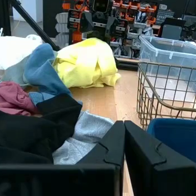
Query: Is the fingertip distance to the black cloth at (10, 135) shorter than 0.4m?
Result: yes
